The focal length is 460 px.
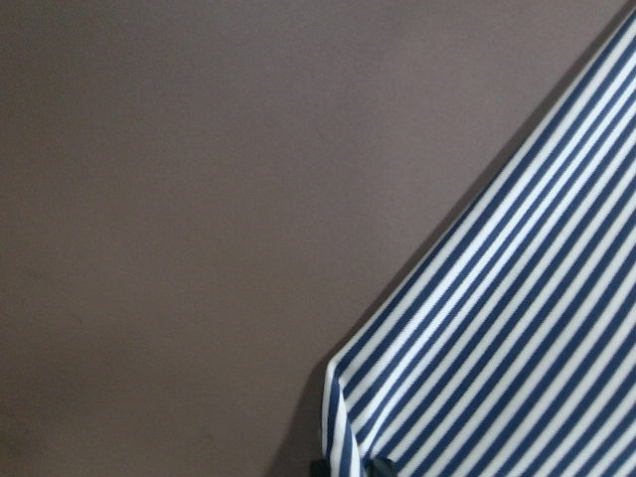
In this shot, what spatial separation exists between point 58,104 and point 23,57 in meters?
0.025

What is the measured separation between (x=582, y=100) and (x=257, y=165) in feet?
0.390

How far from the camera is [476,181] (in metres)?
0.164

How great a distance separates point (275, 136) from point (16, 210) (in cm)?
9.8

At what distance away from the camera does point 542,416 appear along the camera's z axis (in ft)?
0.499

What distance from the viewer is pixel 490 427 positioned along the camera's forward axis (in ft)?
0.499

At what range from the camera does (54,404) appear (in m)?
0.160

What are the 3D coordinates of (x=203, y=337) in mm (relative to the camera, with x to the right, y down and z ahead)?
(-40, 33, 161)

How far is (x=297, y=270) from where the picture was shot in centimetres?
16.3

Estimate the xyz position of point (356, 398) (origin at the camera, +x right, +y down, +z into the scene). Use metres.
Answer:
(0.013, 0.053, 0.154)

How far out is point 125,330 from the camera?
162 millimetres

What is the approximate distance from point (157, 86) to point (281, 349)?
0.350 ft

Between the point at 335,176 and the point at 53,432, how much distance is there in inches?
5.21

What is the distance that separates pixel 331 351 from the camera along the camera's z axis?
159 mm

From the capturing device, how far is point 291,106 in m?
0.170

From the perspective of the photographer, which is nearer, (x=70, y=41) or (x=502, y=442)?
(x=502, y=442)

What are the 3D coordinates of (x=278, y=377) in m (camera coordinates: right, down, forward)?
(-0.014, 0.047, 0.158)

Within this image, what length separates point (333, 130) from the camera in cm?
16.8

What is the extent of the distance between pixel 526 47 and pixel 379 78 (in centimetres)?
5.5
